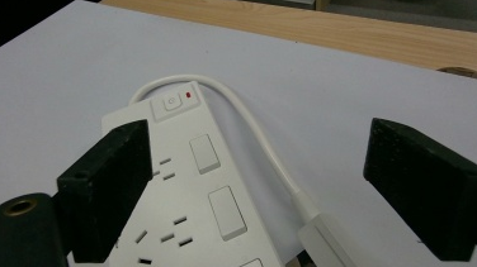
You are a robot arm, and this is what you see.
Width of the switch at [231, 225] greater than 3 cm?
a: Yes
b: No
b
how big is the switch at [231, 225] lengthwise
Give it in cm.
2.7 cm
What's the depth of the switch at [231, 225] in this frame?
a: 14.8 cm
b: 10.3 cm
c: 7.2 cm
a
